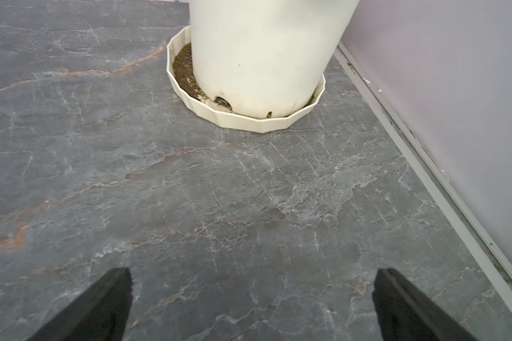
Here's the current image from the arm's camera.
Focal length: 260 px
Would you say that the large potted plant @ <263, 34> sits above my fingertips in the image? yep
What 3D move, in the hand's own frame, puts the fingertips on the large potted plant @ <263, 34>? right by 0.3 inches; up by 2.8 inches; forward by 4.4 inches
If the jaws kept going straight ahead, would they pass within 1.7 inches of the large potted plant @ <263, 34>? nope
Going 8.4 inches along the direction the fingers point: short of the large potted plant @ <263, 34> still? nope
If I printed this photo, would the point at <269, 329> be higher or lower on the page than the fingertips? lower
